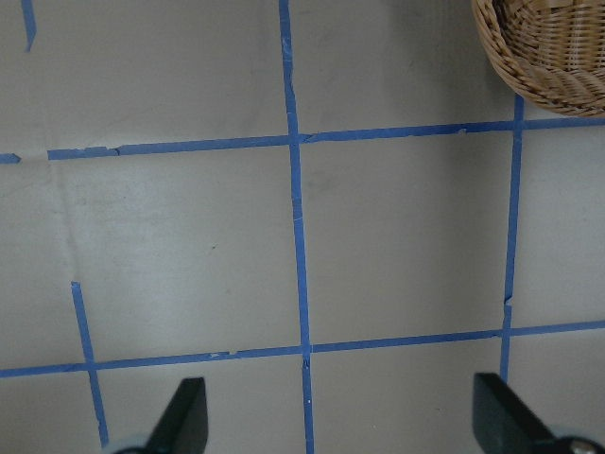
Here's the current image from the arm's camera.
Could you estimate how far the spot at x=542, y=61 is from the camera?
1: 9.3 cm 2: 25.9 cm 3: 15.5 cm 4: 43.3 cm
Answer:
4
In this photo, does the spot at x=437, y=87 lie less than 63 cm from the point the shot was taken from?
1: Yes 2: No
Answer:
1
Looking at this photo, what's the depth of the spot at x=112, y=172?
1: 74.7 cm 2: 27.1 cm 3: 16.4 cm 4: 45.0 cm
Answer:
4
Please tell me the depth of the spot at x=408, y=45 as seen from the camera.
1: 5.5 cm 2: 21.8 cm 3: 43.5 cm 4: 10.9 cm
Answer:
3
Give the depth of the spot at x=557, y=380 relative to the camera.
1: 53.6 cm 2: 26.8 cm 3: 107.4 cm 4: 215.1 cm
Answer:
1
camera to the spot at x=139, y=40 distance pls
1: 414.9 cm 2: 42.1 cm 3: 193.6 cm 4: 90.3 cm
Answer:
2
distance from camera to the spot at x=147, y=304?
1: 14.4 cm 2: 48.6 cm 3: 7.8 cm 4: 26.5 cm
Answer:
2
